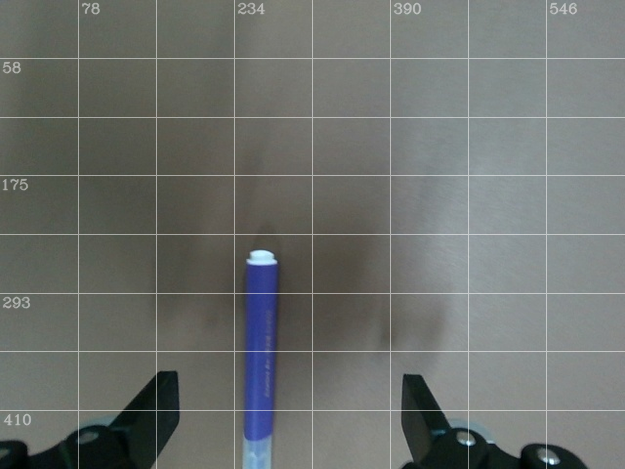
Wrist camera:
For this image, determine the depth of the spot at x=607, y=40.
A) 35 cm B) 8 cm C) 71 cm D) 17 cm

D)

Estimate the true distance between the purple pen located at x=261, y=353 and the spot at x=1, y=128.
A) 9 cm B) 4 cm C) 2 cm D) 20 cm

D)

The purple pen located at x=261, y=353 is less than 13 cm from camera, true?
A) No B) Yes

A)

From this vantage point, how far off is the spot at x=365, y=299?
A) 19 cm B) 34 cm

A)

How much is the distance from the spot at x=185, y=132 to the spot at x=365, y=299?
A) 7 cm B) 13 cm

B)

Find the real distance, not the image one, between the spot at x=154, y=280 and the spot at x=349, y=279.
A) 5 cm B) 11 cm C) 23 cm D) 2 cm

B)

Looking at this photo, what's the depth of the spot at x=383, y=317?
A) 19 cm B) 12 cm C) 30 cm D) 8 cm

A)

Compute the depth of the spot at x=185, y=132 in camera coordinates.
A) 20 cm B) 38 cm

A)

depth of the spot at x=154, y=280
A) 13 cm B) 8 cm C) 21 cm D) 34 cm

C)

